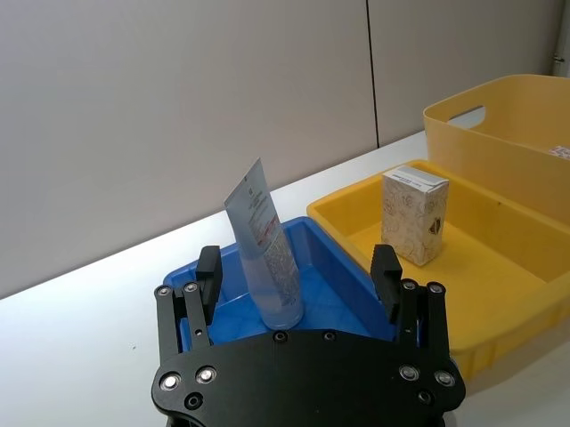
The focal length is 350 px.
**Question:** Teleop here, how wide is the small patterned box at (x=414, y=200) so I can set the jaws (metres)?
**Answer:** 0.065 m

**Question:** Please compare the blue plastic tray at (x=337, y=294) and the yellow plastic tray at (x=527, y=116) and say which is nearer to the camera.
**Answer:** the blue plastic tray

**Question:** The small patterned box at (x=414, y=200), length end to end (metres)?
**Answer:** 0.100 m

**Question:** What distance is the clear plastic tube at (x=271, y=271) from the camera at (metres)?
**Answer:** 0.287 m

